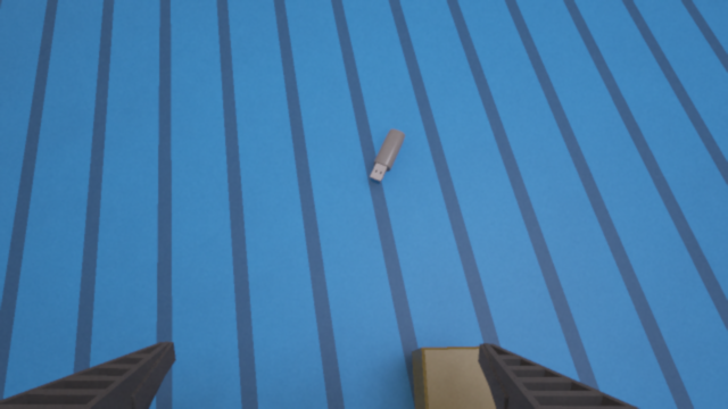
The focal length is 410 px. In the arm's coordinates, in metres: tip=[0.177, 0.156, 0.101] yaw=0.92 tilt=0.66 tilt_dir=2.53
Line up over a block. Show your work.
Block: pixel (449, 378)
Going straight down, the gripper lands at: (345, 358)
Gap right in the image ≈ 0.053 m
Gap up in the image ≈ -0.010 m
Image right, in the arm's axes = (cos(yaw), sin(yaw)) = (cos(0.92), sin(0.92)) = (0.606, 0.796)
Image up, in the arm's axes = (-sin(yaw), cos(yaw)) = (-0.796, 0.606)
Move = gap right · image right + gap up · image up = 0.053 · (0.606, 0.796) + (-0.010) · (-0.796, 0.606) = (0.040, 0.036) m
Goal = tip + move = (0.177, 0.156) + (0.040, 0.036) = (0.217, 0.192) m
Length of the move = √(0.040² + 0.036²) = 0.054 m
Lined up before moving (within 0.02 m)? 0.054 ≥ 0.02, so no
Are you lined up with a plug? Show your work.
Plug: pixel (387, 155)
Going straight down, the gripper lands at: (345, 358)
Gap right in the image ≈ 0.027 m
Gap up in the image ≈ 0.134 m
Image right, in the arm's axes = (cos(yaw), sin(yaw)) = (cos(0.92), sin(0.92)) = (0.606, 0.796)
Image up, in the arm's axes = (-sin(yaw), cos(yaw)) = (-0.796, 0.606)
Move = gap right · image right + gap up · image up = 0.027 · (0.606, 0.796) + 0.134 · (-0.796, 0.606) = (-0.090, 0.103) m
Goal = tip + move = (0.177, 0.156) + (-0.090, 0.103) = (0.087, 0.259) m
Length of the move = √((-0.090)² + 0.103²) = 0.137 m
Lined up (within 0.02 m)? 0.137 ≥ 0.02, so no
